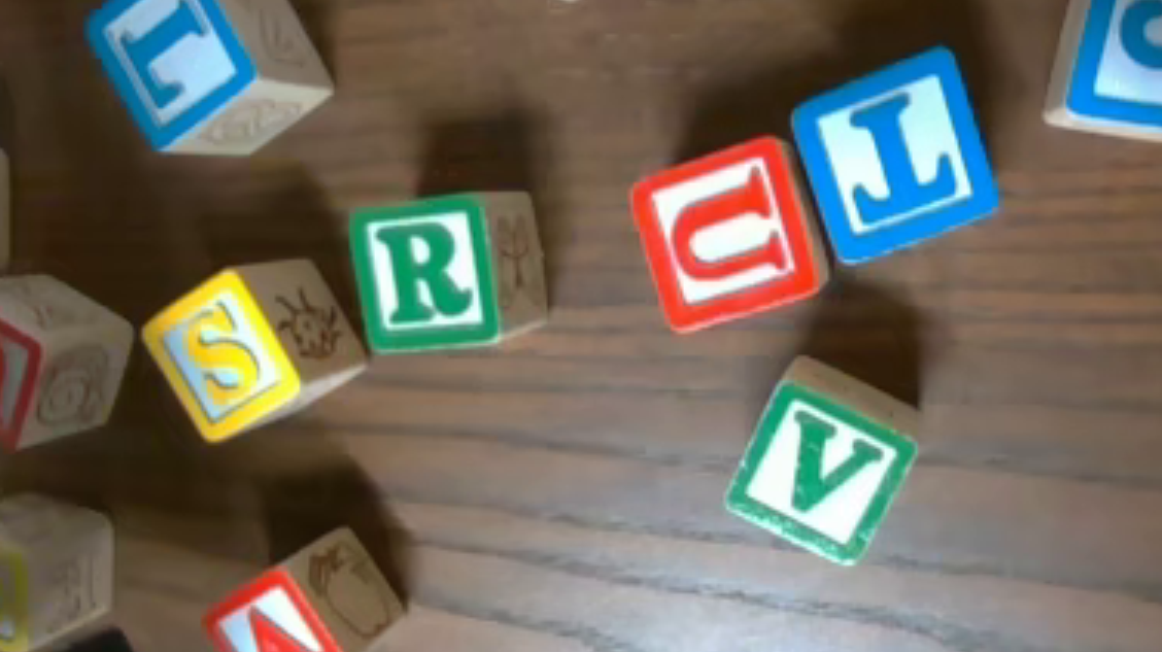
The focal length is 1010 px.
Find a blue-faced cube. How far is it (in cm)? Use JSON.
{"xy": [211, 63], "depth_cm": 20.2}
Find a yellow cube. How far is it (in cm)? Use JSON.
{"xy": [251, 344], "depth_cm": 21.7}
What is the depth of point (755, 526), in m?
0.235
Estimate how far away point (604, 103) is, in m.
0.217
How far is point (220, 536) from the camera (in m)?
0.267
